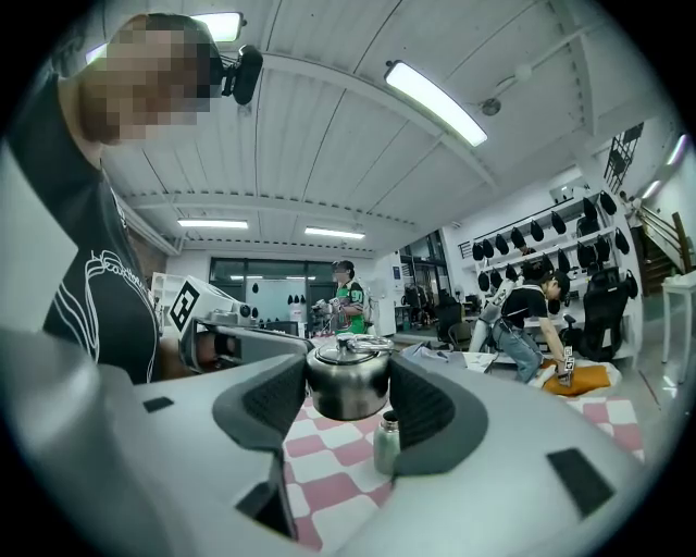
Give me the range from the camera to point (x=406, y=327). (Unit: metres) Approximately 4.638 m
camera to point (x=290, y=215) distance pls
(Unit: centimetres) Approximately 284.2 cm
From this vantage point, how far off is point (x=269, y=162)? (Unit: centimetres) Approximately 164.3 cm
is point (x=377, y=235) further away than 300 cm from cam Yes
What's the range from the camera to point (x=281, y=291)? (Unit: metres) Approximately 4.117 m
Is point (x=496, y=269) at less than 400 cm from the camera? Yes
